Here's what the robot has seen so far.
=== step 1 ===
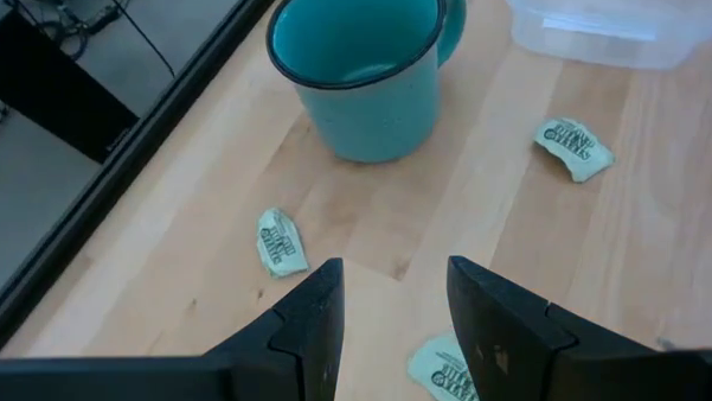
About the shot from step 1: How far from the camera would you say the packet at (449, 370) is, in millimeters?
Around 220 mm

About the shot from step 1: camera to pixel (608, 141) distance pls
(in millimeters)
Around 268 mm

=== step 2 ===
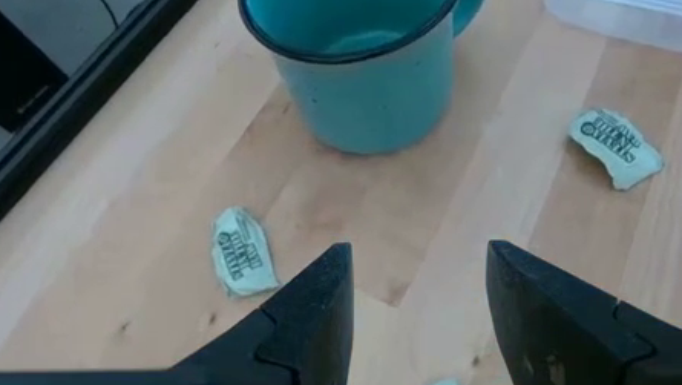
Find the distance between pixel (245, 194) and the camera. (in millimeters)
Around 305 mm

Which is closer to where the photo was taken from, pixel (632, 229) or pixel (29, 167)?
Pixel (632, 229)

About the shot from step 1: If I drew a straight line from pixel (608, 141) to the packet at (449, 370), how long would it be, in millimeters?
Around 193 mm

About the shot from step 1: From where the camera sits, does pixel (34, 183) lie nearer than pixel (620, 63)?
No

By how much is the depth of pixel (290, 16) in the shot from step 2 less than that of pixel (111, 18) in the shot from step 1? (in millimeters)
1740 mm

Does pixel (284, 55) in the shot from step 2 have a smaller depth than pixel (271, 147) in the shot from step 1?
Yes

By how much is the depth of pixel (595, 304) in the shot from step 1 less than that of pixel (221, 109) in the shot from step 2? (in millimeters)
118 mm

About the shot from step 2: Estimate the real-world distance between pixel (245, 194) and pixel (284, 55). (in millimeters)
Around 107 mm

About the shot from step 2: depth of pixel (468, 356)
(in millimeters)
Around 238 mm

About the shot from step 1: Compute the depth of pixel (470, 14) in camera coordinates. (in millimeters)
Around 352 mm

